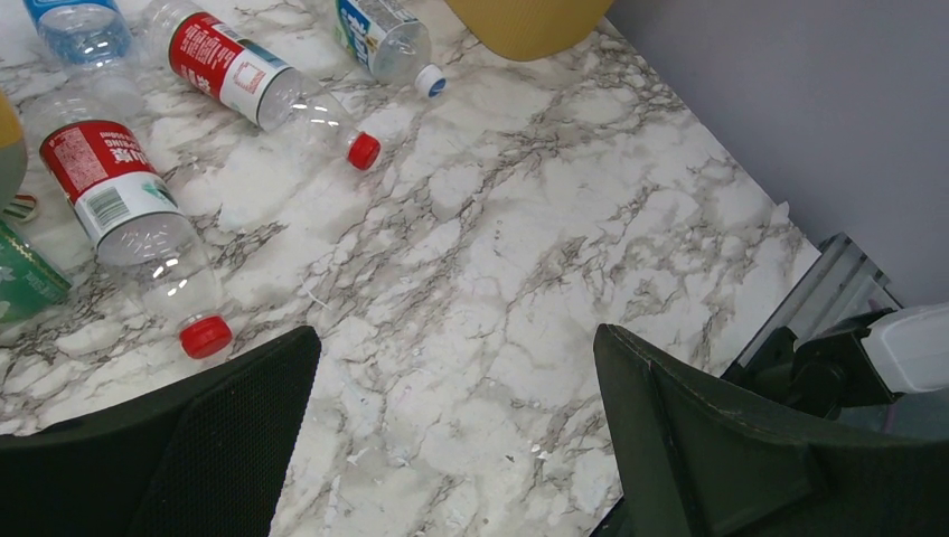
Q1. I'm aiming for the red cap at (x=206, y=336): left or right from here?
A1. left

Q2. Does the green label at (x=34, y=285) lie closer than 21 cm to the tips of the claw? Write 1 for yes and 0 for no.
A2. 0

Q3. Give the horizontal offset in the image from the fingertips to the bottle at (x=218, y=60). I need it in centimeters.
A3. 21.4 to the left

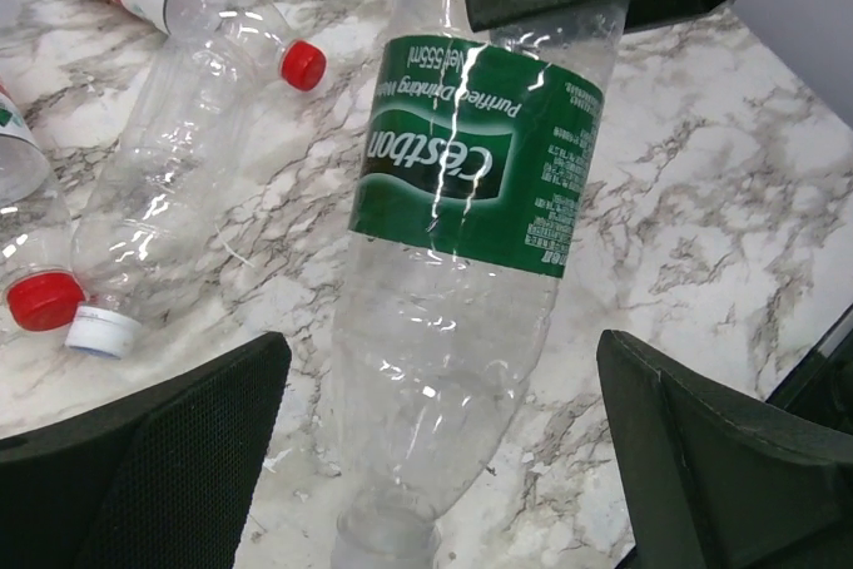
Q4. I'm aiming for the green label: left or right from here?
A4. right

Q5. Does the red cap at (x=44, y=296) lie closer than 10 cm to the tips of the claw? Write 1 for yes and 0 for no.
A5. 0

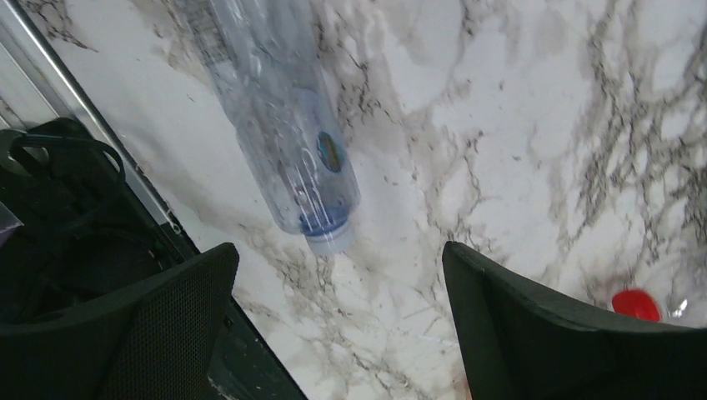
Q6. I'm aiming for the bottle at (x=253, y=39): left or right from here?
A6. left

Q7. Does the red cap lie closer than 50 cm to the tips of the claw? Write 1 for yes and 0 for no.
A7. 1

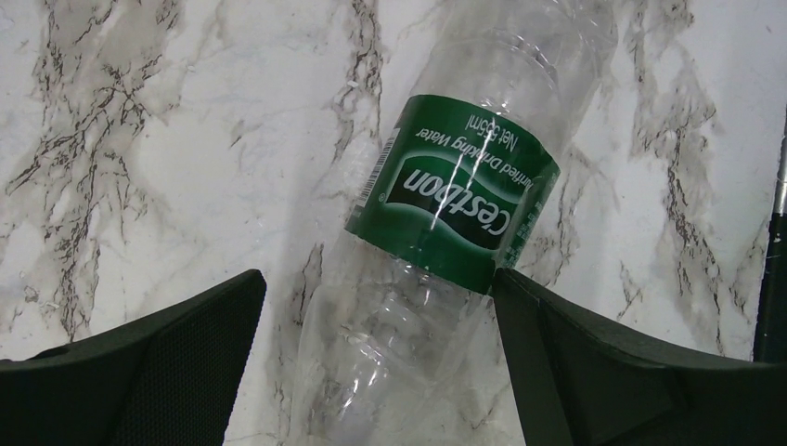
Q8. I'm aiming for the green label: left or right from here?
A8. right

